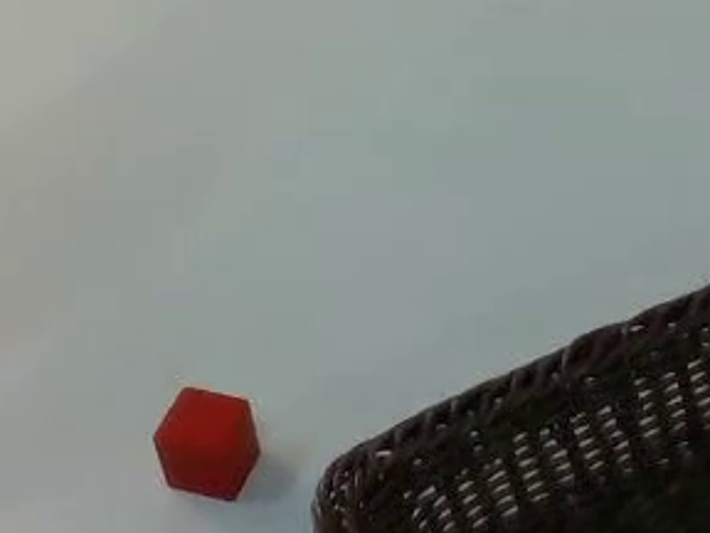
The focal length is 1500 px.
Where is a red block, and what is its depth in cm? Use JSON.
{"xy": [205, 440], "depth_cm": 56.4}
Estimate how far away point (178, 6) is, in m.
0.802
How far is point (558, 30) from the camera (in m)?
0.780
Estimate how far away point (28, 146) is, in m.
0.727
